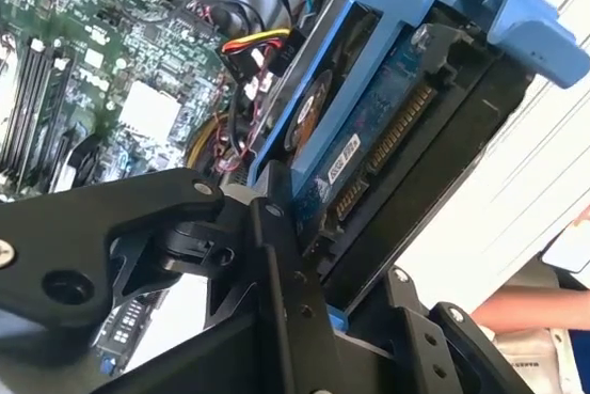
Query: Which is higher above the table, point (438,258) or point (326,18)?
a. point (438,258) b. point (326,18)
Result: b
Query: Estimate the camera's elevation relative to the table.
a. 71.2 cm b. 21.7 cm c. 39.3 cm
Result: c
